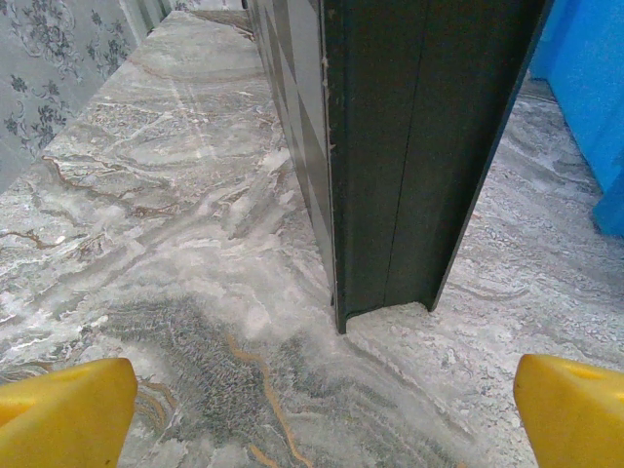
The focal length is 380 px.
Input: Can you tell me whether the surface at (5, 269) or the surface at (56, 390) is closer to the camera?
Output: the surface at (56, 390)
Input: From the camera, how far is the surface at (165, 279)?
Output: 18.6 centimeters
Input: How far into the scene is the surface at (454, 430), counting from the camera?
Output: 13.7 centimeters
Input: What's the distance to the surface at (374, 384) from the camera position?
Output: 14.9 centimeters
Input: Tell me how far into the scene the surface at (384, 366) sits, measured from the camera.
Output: 15.3 centimeters
